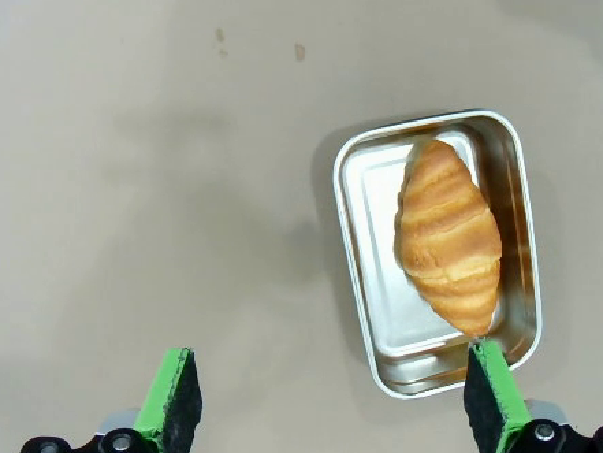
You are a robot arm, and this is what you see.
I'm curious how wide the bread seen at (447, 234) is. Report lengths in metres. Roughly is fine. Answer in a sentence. The true width of the bread seen at (447, 234) is 0.07 m.
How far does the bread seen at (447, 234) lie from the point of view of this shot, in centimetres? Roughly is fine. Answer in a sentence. The range from the camera to the bread seen at (447, 234) is 32 cm.
